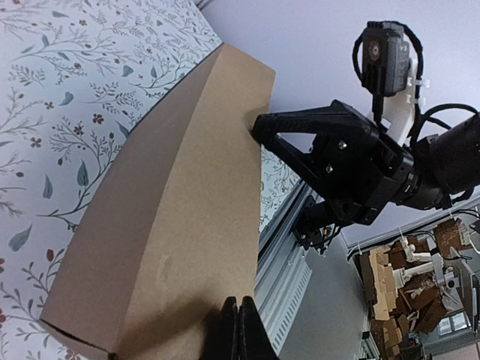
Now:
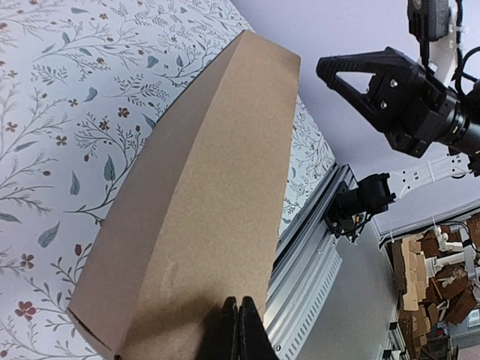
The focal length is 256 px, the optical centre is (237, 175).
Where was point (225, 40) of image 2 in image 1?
[198, 54]
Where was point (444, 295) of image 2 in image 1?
[413, 306]
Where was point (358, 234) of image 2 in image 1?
[326, 246]
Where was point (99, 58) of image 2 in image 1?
[76, 63]
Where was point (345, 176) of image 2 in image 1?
[312, 191]
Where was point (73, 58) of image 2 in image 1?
[51, 61]
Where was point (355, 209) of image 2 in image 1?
[322, 221]
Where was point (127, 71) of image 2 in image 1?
[103, 78]
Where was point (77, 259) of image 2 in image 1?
[49, 265]
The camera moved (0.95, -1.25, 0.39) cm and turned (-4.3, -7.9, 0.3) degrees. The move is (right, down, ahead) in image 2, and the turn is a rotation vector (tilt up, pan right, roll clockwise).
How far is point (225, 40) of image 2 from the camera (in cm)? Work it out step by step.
Same point in image 1: (198, 54)
Lens distortion: too large to triangulate
Estimated depth ~ 55.3 cm
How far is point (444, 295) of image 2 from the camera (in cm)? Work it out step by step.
Same point in image 1: (413, 306)
Lens distortion: too large to triangulate
Estimated depth ~ 278.3 cm
